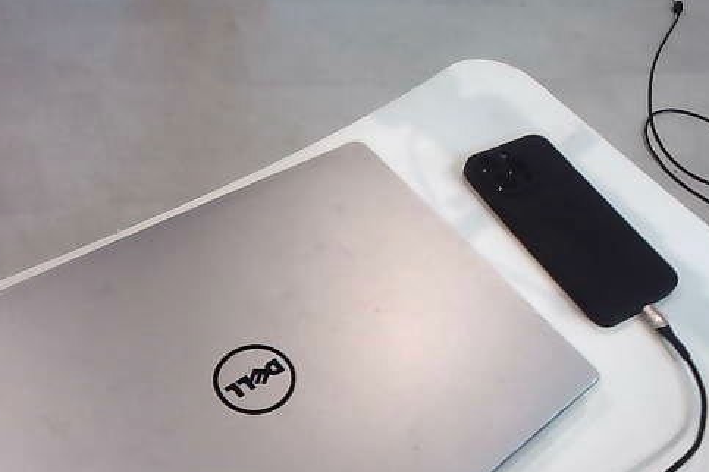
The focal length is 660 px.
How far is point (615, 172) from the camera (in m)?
0.53
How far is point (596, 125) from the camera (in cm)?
167.1
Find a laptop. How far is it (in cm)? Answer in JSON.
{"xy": [294, 354], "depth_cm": 35.2}
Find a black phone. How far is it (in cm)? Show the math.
Pixel: (564, 222)
Endpoints: (490, 148), (643, 306)
Size in pixels = sqrt((643 - 490)**2 + (306 - 148)**2) = 220 px
Actual size ~ 16.1 cm
Depth = focal length * actual size / size in pixels = 660 * 16.1 / 220 = 48.3 cm
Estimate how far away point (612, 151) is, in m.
0.54
